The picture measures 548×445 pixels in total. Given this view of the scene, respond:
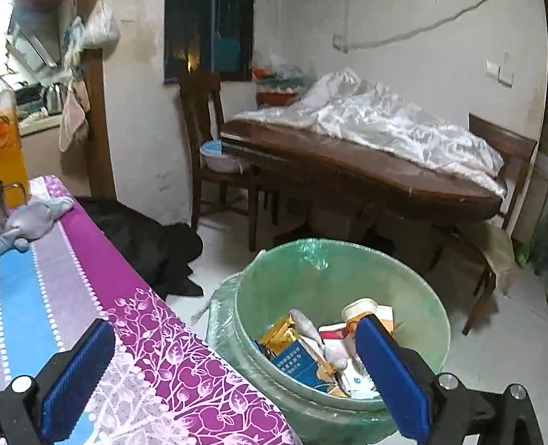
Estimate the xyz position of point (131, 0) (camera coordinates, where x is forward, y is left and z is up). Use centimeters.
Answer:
(100.7, 64.5, 112.4)

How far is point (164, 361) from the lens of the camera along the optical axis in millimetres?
208

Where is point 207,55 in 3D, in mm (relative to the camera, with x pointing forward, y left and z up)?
(1616, 386, 1079)

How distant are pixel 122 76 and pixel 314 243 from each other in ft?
4.368

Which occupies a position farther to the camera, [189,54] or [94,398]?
[189,54]

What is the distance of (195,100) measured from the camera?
1495mm

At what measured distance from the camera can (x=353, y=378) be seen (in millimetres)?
311

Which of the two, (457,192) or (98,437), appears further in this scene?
(457,192)

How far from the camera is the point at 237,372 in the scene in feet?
0.700

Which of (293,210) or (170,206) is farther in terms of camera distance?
(293,210)

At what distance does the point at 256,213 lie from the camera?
1.498 meters

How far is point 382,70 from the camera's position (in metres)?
1.540

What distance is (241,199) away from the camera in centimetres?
198.8

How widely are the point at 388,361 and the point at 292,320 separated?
0.274 meters

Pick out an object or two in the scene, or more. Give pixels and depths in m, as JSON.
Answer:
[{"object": "grey cloth", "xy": [28, 225], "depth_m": 0.310}, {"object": "orange drink bottle", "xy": [0, 136], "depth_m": 0.336}, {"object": "green bag", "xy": [284, 289], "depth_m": 0.383}]

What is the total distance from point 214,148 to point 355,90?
0.872 m

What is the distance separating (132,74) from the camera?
3.948ft

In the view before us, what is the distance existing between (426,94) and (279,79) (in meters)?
0.922
